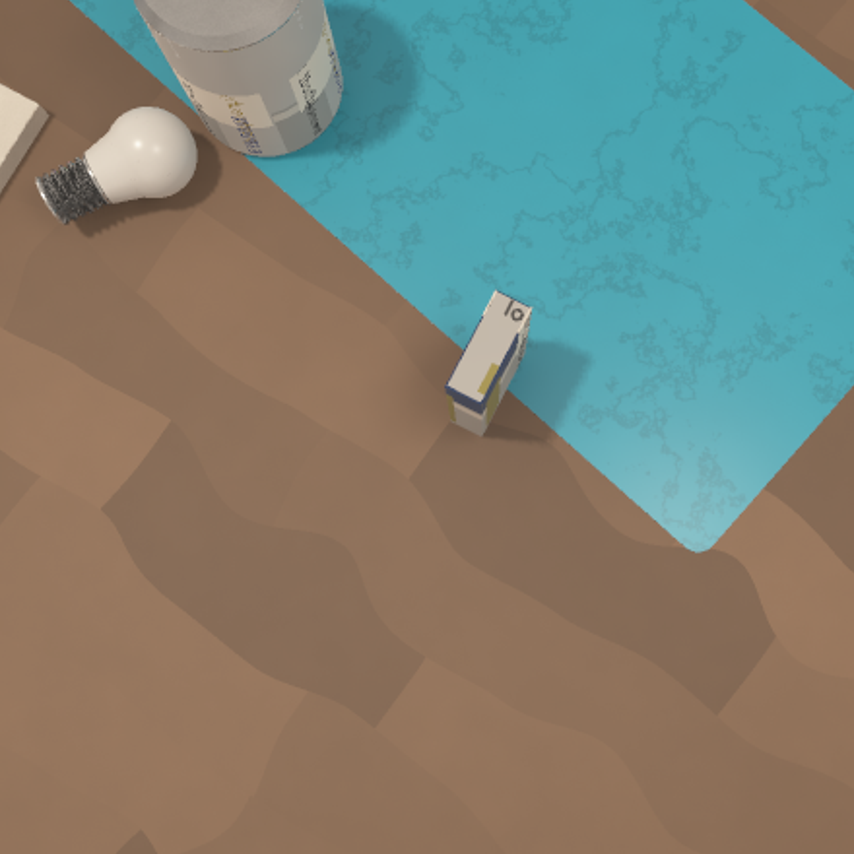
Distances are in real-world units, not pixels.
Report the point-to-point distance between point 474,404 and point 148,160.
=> 0.197 m
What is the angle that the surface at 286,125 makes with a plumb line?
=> 0 deg
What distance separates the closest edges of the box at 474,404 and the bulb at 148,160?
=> 0.163 m
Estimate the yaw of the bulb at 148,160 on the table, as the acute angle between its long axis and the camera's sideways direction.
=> 27 deg
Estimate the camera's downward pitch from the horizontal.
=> 80 deg
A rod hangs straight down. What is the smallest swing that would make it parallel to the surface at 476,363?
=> 90 deg
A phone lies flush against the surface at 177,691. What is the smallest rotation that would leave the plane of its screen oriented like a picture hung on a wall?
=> 90 deg
